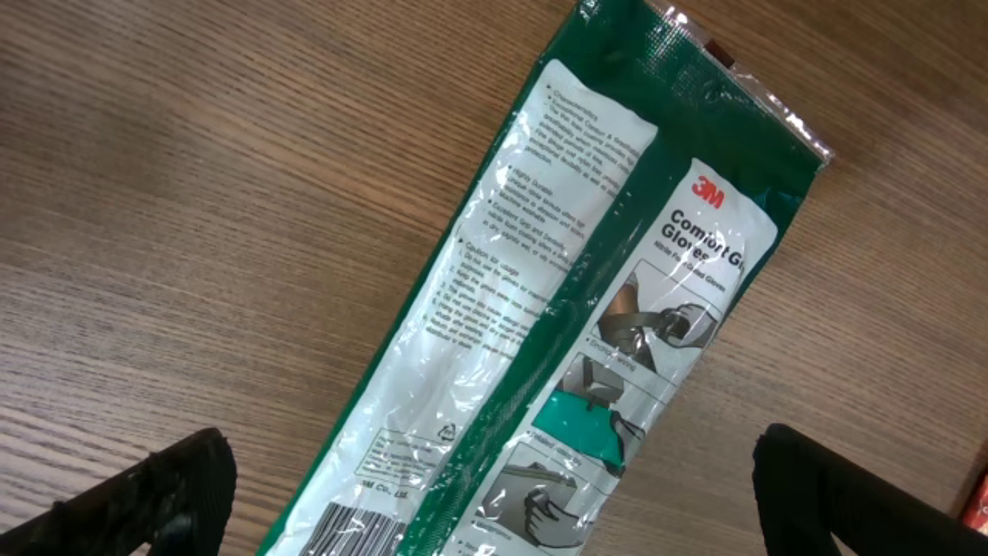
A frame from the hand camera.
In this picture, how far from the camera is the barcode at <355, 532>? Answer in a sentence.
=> The distance from the camera to the barcode at <355, 532> comes out to 0.205 meters.
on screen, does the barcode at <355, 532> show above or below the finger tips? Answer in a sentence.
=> The barcode at <355, 532> appears below the finger tips in the photo.
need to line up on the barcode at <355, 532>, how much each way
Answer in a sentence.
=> To face the barcode at <355, 532> head-on, the hand should translate 0.057 meters left and 0.112 meters down.
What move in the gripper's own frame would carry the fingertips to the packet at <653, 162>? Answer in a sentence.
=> Your fingertips get to the packet at <653, 162> if you move the hand 0.064 meters right, 0.025 meters up and 0.131 meters forward.
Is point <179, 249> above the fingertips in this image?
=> Yes.
